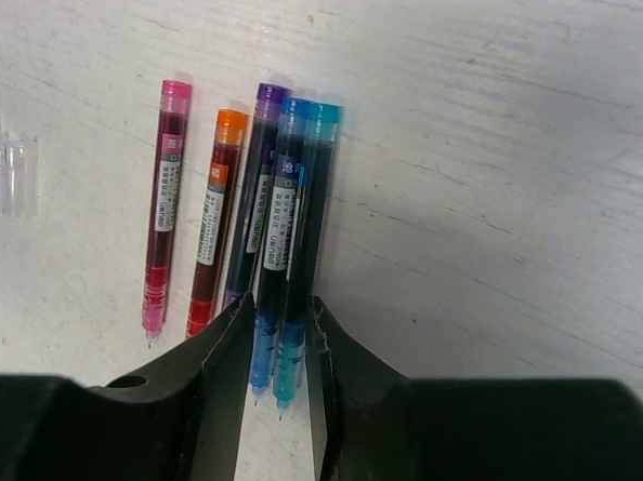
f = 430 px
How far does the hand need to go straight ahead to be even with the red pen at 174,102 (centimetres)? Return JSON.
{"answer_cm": 6.1}

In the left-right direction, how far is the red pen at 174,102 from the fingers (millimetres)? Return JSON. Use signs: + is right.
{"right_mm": -39}

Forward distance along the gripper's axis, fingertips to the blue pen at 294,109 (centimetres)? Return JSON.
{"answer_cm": 3.8}

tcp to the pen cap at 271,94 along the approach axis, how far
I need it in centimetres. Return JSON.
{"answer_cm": 4.4}

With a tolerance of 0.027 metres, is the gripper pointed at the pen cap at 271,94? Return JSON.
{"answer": false}

